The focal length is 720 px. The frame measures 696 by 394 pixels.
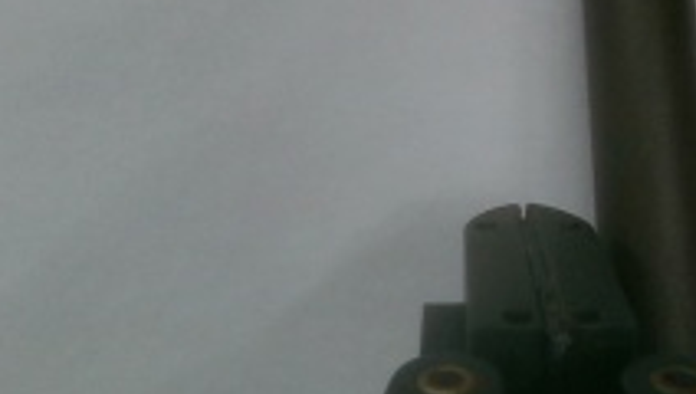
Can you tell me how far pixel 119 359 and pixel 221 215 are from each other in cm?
2.8

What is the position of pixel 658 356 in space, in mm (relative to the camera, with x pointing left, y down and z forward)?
(-33, 17, 72)

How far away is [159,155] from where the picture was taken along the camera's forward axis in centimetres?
13.0

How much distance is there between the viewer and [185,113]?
0.436 feet

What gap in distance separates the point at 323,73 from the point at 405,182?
26 mm

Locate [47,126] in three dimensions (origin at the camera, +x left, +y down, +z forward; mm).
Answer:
(52, -12, 135)

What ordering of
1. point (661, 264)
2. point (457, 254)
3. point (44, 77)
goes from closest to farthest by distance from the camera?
point (661, 264) → point (457, 254) → point (44, 77)

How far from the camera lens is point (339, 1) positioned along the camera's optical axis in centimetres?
13.8

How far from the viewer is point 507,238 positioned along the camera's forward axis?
0.297ft

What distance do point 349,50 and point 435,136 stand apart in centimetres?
2.3

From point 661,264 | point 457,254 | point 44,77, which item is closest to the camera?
point 661,264

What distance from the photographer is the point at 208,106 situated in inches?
5.22

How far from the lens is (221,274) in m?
0.121

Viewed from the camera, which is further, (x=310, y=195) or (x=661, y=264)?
(x=310, y=195)

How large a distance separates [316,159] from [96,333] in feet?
0.149

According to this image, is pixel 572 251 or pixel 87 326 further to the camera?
pixel 87 326

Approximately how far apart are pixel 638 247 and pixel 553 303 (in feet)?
0.060

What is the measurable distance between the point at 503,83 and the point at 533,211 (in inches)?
1.46

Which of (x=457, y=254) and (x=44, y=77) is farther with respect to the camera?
(x=44, y=77)

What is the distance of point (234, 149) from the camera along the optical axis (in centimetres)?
12.9

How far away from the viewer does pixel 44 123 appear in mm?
135

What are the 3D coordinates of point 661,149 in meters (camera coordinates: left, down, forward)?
(-0.042, -0.007, 0.092)

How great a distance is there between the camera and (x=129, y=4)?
14.2 cm
